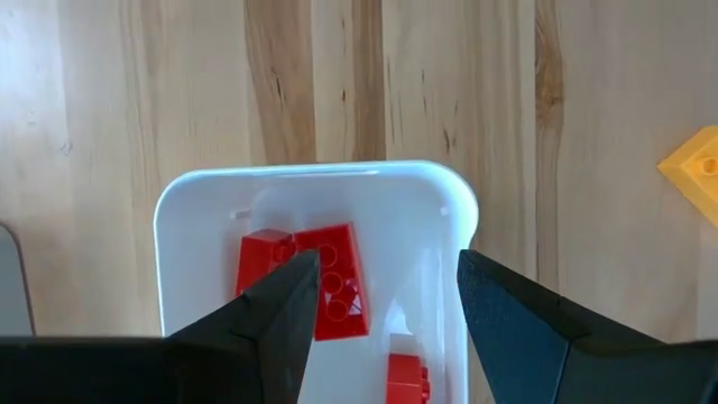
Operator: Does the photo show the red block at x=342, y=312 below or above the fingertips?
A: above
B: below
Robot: B: below
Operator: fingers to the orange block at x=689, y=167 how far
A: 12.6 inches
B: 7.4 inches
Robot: B: 7.4 inches
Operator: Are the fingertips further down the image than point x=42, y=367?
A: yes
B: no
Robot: B: no
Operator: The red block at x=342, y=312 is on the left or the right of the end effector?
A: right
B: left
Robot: B: left
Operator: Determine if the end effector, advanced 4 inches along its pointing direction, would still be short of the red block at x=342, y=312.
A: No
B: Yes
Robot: A: No
